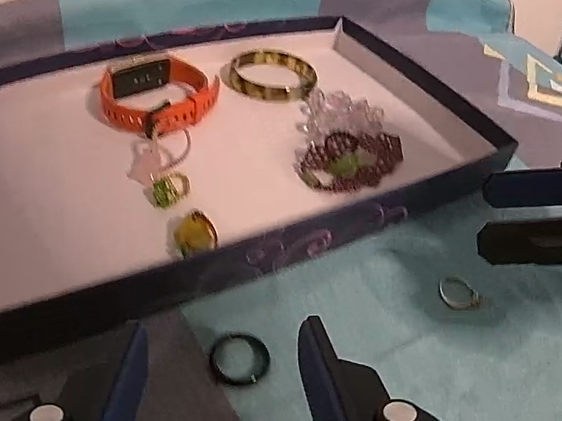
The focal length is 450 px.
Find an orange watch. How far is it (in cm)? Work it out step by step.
Pixel: (123, 82)
Edge pixels: (102, 108), (220, 83)
Size in pixels = √((220 - 102)² + (108 - 83)²) = 121 px
Real size ≈ 7.0 cm
Depth = focal length × real size / size in pixels = 450 × 7.0 / 121 = 26.0 cm
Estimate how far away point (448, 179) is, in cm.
19.9
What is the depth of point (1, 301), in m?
0.162
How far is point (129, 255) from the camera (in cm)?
18.5
